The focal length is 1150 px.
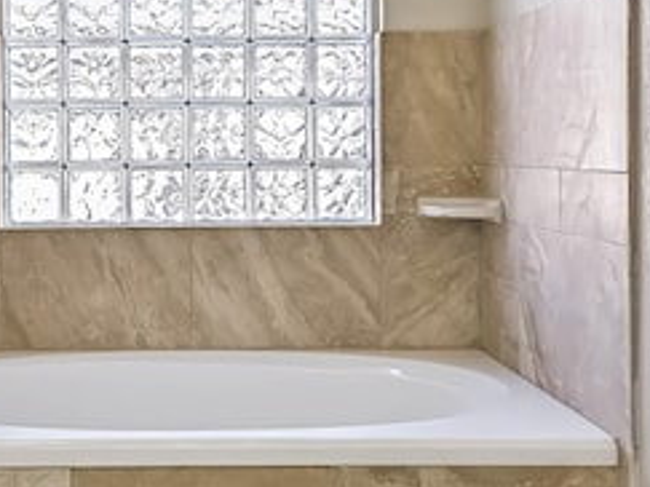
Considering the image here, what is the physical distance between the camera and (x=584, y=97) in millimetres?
2634

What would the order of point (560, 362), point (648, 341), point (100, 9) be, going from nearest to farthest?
point (648, 341) < point (560, 362) < point (100, 9)

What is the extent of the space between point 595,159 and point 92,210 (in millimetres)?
1529

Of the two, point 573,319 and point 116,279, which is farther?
point 116,279

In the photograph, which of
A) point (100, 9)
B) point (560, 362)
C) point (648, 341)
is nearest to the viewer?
point (648, 341)

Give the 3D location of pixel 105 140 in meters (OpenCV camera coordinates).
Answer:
(-0.66, -0.31, 3.40)

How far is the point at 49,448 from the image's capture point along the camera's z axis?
2301mm

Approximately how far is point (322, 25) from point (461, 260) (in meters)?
0.82

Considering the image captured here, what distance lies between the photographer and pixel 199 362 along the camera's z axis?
10.8 feet

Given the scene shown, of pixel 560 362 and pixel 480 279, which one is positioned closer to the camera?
pixel 560 362

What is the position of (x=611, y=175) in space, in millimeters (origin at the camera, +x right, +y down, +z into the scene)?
(590, -147, 2486)

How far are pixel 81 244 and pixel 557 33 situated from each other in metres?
1.48

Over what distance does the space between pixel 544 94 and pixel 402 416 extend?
3.13ft

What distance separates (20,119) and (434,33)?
1.27m

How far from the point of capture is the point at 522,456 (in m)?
2.44

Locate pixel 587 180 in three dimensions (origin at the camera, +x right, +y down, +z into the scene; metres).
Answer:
(0.57, -0.14, 2.64)

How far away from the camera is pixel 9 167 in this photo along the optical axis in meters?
3.37

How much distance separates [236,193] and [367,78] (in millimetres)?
529

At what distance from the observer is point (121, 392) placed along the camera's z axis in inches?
129

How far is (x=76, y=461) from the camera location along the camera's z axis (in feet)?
7.57

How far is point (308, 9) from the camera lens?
3450 millimetres

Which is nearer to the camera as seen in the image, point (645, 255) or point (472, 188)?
point (645, 255)

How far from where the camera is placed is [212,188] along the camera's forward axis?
346 cm
